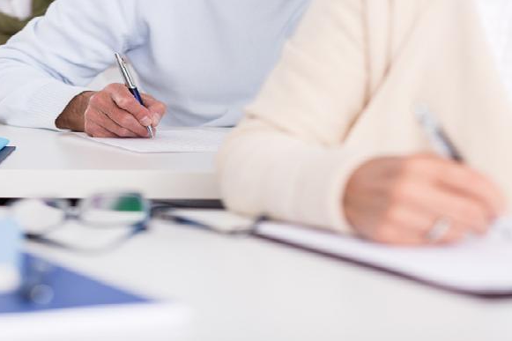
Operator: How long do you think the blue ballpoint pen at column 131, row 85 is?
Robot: Roughly 0.13m.
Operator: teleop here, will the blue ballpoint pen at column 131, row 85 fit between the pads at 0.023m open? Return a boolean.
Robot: True
